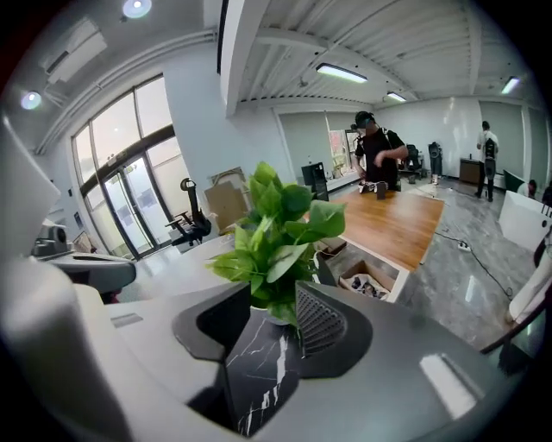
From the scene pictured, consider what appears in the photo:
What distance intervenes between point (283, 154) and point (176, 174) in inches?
108.23

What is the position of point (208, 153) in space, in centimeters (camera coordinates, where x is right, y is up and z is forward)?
(-150.2, 150.4, 255.0)

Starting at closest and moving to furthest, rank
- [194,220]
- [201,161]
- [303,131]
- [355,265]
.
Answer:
[355,265]
[194,220]
[201,161]
[303,131]

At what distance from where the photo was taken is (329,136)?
364.0 cm

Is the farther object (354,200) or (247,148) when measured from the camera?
(247,148)

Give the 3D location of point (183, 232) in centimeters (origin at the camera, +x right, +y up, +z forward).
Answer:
(-119.5, -16.2, 148.6)

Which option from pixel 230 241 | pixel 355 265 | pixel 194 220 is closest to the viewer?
pixel 230 241

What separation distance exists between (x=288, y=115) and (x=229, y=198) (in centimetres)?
276.7

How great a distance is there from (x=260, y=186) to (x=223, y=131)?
3.23m

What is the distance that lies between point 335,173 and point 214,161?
143.65 inches

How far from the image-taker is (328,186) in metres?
3.87

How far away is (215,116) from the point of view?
2353 mm

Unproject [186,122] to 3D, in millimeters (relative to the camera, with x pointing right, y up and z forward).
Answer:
(-1978, 2193, 2165)

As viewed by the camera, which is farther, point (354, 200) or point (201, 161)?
point (201, 161)

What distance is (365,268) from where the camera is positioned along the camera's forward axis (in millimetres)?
1061

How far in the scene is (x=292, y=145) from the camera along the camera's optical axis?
3.27m

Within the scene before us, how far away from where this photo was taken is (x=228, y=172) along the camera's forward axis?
2784 mm

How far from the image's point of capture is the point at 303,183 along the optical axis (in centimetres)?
369.6

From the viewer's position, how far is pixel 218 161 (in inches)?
105.39

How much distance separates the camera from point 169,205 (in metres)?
2.75

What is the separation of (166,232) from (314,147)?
488.7 cm

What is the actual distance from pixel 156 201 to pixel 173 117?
2066 millimetres

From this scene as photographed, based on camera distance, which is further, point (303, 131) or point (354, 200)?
point (303, 131)
